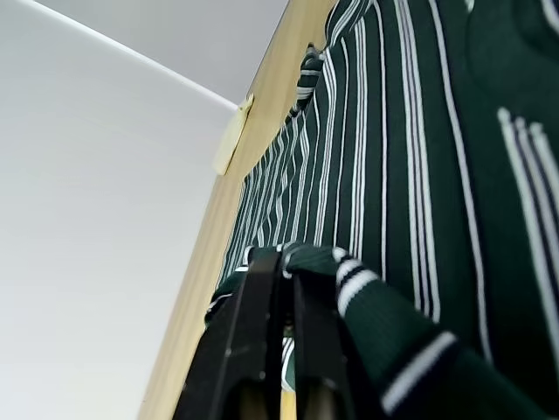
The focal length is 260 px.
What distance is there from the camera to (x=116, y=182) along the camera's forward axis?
666 millimetres

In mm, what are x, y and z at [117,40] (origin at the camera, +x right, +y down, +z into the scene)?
(-481, -541, 765)

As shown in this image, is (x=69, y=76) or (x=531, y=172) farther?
(x=69, y=76)

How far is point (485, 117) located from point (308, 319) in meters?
0.096

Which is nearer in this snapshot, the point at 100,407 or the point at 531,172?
the point at 531,172

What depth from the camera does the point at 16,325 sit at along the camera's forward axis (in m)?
0.498

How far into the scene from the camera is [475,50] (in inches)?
4.17

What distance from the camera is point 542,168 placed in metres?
0.073

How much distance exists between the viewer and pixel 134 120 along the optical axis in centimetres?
73.2

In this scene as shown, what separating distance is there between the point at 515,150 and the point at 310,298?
0.253ft

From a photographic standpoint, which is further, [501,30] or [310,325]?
[501,30]

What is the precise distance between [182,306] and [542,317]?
605 millimetres

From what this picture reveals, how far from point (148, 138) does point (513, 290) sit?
32.93 inches

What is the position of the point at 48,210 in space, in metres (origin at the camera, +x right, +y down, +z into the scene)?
(-0.515, -0.037, 0.580)

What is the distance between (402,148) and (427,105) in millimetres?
23

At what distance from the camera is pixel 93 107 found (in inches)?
27.29

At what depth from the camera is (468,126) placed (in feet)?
0.326

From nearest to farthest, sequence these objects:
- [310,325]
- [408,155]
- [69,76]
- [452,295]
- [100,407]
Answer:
[310,325] < [452,295] < [408,155] < [100,407] < [69,76]

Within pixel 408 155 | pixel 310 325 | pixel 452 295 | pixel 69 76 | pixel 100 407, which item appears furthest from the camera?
pixel 69 76

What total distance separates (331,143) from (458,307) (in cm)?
13.8

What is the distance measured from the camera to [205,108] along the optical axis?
84.9 cm

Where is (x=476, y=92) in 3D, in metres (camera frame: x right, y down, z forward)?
(0.075, -0.052, 0.103)

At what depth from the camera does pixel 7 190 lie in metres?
0.554
